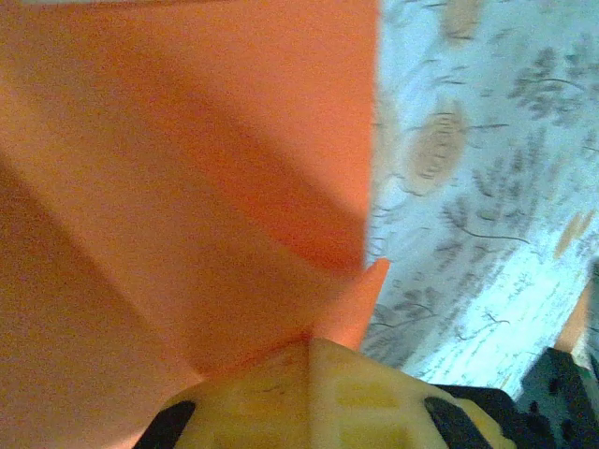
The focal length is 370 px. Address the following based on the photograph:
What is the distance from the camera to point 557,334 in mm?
441

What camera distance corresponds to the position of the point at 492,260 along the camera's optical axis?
184 mm

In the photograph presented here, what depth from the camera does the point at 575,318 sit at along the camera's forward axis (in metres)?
0.458

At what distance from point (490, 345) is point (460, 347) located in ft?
0.202

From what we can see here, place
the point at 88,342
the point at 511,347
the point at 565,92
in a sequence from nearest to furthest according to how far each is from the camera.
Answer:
the point at 88,342
the point at 565,92
the point at 511,347

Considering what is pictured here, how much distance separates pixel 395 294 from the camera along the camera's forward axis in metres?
0.131

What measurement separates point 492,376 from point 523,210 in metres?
0.183

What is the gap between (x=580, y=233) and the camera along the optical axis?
0.962 ft

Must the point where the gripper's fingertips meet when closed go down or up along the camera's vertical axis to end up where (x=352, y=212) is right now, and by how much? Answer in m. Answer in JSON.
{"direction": "up", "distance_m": 0.038}

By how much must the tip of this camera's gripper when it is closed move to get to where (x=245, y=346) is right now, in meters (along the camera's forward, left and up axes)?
(-0.009, 0.015, 0.006)

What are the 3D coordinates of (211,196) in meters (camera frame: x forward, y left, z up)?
(0.067, 0.017, 0.005)

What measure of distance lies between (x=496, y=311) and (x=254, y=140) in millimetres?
216

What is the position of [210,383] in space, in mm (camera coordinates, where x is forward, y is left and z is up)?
(70, 18, -30)

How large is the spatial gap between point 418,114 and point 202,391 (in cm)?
8.5

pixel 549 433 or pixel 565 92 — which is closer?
pixel 549 433

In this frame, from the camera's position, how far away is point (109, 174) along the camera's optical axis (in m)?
0.055

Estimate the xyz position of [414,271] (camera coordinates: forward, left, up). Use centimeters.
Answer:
(13.4, -4.1, -1.7)

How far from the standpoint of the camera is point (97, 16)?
0.047 m

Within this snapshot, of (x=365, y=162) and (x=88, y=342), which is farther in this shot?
(x=365, y=162)

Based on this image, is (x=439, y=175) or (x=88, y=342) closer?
(x=88, y=342)

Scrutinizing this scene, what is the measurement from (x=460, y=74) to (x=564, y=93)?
0.088 m

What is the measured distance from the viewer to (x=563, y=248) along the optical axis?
276mm

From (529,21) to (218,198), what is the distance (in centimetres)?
11.6

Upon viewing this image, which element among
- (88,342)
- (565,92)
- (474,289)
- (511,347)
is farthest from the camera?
(511,347)

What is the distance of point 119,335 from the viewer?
6.5 cm

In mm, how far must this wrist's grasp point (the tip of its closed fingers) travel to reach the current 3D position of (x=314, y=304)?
14

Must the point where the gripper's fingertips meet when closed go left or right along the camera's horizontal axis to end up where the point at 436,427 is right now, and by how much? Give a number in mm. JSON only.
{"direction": "right", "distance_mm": 19}
